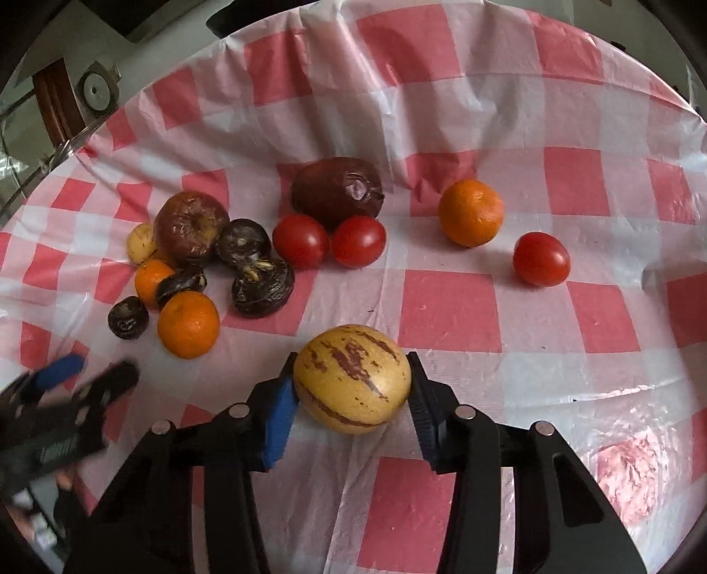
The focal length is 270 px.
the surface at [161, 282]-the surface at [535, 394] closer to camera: the surface at [535, 394]
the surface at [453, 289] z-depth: 15.6 cm
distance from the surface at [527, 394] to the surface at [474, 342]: 4.1 cm
